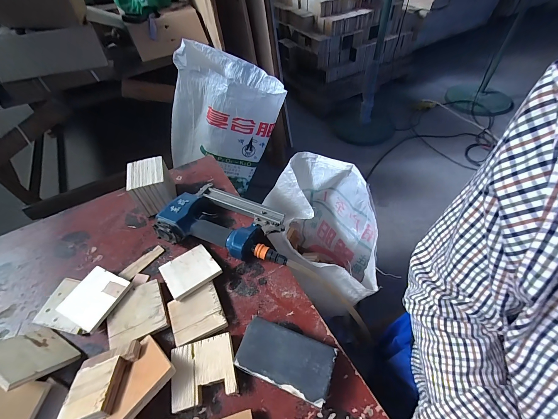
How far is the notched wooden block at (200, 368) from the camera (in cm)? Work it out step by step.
Edge pixels: (228, 332), (172, 413)
Real size ≈ 14.7 cm
Apparent size = √((228 − 172)² + (413 − 332)²) = 98 px
Focal length ≈ 260 px
Distance from the camera = focal length × real size ÷ apparent size = 260 × 14.7 ÷ 98 = 39.0 cm
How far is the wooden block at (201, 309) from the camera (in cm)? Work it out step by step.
Edge pixels: (170, 323), (221, 304)
Real size ≈ 9.3 cm
Apparent size = √((221 − 170)² + (323 − 304)²) = 54 px
Distance from the camera = focal length × real size ÷ apparent size = 260 × 9.3 ÷ 54 = 44.8 cm
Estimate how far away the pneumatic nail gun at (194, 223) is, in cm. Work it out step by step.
Edge pixels: (153, 226), (287, 259)
Real size ≈ 29.0 cm
Apparent size = √((287 − 153)² + (259 − 226)²) = 138 px
Distance from the camera = focal length × real size ÷ apparent size = 260 × 29.0 ÷ 138 = 54.6 cm
